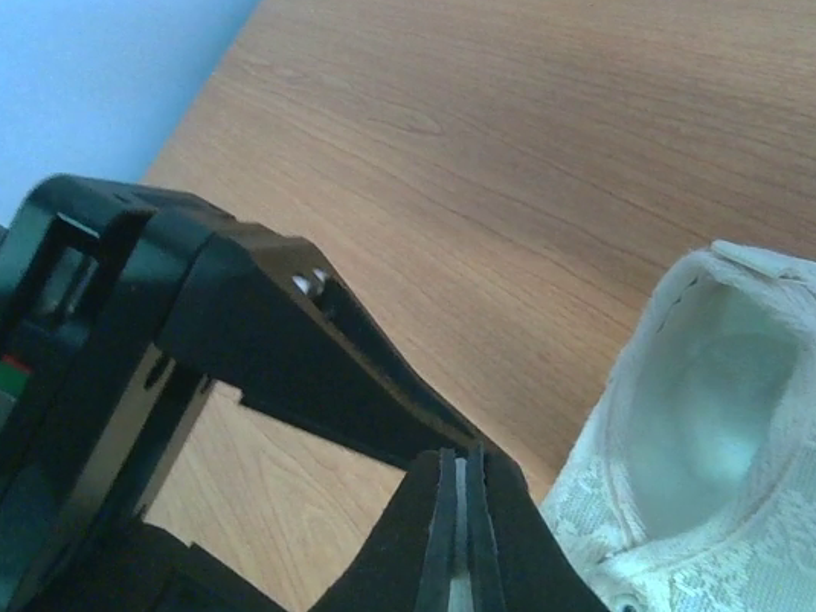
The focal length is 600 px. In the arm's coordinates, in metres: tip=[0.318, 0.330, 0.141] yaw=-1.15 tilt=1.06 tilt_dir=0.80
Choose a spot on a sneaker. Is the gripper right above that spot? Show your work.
Sneaker: pixel (746, 490)
Where the gripper would land: (613, 520)
Error right in the picture: about 0.032 m
Error up in the picture: about 0.003 m
Picture right, in the arm's axes = (cos(yaw), sin(yaw)) = (cos(-1.15), sin(-1.15)) = (0.408, -0.913)
Picture up, in the arm's axes = (-sin(yaw), cos(yaw)) = (0.913, 0.408)
Move = error right * picture right + error up * picture up = 0.032 * (0.408, -0.913) + 0.003 * (0.913, 0.408) = (0.016, -0.028) m
New position = tip + move = (0.318, 0.330) + (0.016, -0.028) = (0.334, 0.302) m
Length of the move = sqrt(0.016^2 + (-0.028)^2) = 0.032 m
Lined up (within 0.02 m)? 0.032 >= 0.02, so no
